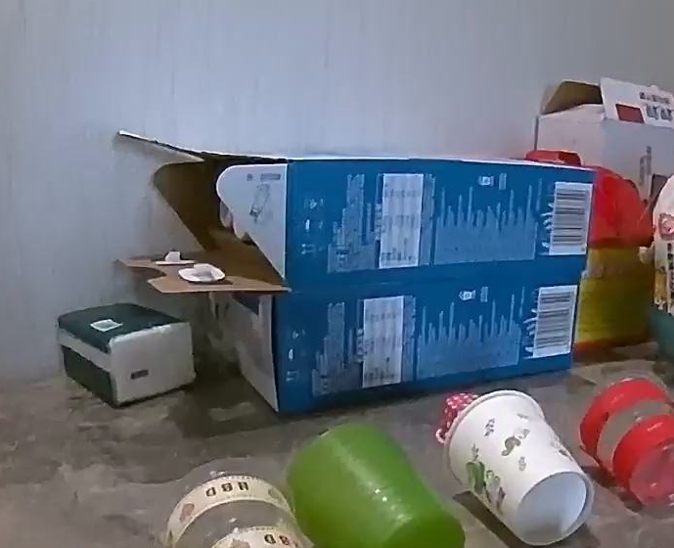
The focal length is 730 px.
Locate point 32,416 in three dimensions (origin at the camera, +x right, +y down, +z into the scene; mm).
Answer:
(-274, 108, 603)

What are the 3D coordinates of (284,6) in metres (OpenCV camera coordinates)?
(-0.069, -0.296, 0.767)

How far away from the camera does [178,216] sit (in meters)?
0.758

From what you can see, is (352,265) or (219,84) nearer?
(352,265)

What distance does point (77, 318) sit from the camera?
2.251 feet

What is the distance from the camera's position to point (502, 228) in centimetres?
61.8

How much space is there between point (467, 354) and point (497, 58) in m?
0.446

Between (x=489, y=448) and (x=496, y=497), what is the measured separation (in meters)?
0.028

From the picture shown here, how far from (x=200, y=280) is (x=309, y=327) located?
97mm

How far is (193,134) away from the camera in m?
0.751

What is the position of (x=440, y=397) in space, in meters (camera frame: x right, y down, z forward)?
(0.088, 0.105, 0.609)

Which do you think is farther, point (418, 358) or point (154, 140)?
point (154, 140)

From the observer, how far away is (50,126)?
2.249ft

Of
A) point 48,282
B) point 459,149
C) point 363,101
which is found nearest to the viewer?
point 48,282

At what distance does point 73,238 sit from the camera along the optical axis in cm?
71.4

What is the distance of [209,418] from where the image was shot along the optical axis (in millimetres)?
577

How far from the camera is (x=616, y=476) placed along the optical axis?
16.42 inches

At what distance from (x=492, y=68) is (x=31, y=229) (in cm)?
56.9

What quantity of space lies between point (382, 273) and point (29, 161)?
1.246 ft

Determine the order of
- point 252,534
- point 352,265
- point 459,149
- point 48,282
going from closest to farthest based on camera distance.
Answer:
point 252,534, point 352,265, point 48,282, point 459,149

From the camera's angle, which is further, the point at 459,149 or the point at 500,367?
the point at 459,149

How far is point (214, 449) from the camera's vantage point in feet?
1.695

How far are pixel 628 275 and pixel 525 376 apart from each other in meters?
0.176
